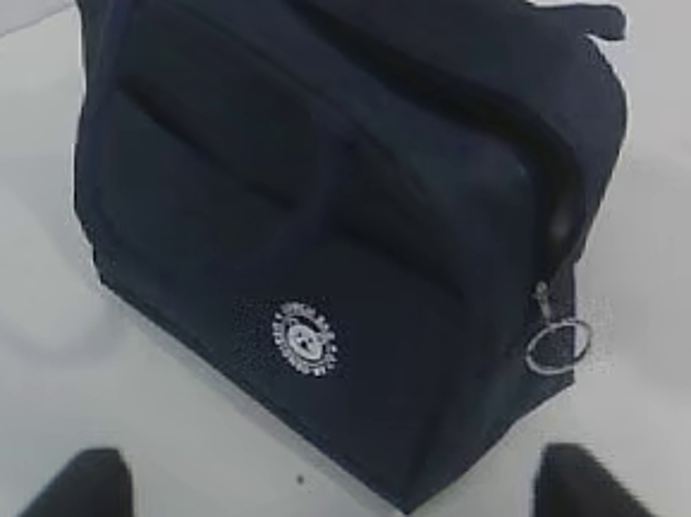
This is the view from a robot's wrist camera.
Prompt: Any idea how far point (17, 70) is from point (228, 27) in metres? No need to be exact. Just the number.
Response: 0.33

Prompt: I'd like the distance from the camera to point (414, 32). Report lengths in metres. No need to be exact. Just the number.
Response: 0.44

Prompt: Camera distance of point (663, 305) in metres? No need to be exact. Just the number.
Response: 0.61

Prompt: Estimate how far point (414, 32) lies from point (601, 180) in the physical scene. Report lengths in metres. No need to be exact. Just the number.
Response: 0.09

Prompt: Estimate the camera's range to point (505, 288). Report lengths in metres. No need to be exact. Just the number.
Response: 0.44

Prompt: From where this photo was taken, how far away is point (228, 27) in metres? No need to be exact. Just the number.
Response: 0.44

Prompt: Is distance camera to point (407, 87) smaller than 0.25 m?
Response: no

